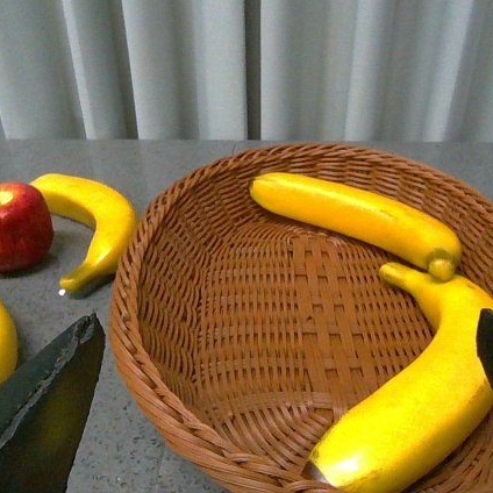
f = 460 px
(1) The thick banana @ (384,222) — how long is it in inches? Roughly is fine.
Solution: 7in
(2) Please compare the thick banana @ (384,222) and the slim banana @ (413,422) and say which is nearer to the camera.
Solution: the slim banana
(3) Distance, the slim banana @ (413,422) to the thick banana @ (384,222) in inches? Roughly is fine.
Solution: 7in
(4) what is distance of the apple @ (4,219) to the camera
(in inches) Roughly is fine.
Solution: 14in
